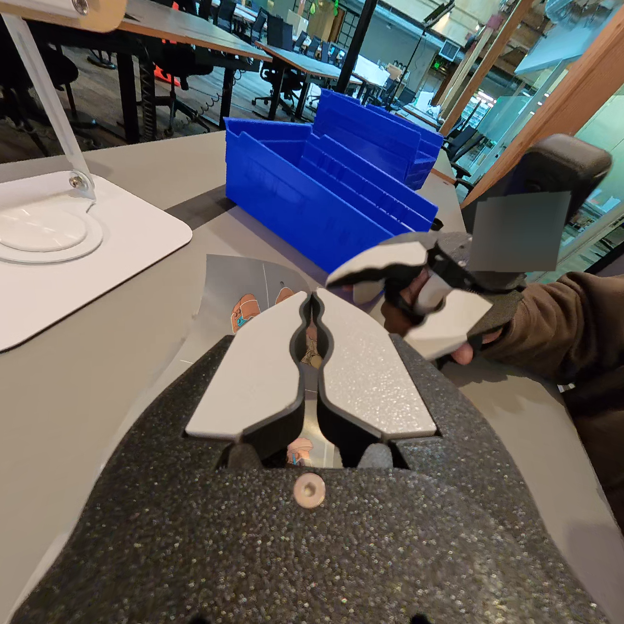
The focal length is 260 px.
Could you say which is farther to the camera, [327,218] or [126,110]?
[126,110]

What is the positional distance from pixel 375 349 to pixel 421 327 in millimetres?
92

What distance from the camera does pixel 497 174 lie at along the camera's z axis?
1457 mm

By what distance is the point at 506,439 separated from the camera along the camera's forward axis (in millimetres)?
292

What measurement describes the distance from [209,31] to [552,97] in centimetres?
243.4

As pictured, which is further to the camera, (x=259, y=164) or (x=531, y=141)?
(x=531, y=141)

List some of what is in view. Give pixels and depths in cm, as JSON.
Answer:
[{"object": "instruction booklet", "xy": [243, 280], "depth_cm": 23.2}]

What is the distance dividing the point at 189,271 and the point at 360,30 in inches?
58.46

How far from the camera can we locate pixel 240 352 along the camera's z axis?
88 millimetres

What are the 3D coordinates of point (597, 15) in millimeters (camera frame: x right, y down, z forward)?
(3957, -4110, 3628)

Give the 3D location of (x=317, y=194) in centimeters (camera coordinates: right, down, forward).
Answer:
(0.7, -14.0, 31.3)

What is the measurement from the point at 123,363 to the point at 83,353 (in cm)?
2.8

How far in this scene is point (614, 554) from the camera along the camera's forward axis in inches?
9.71

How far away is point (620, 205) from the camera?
229.9 centimetres

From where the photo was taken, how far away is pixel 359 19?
111.6cm

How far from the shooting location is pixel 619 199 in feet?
9.373

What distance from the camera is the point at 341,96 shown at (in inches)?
26.53

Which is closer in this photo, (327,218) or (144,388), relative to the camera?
(144,388)
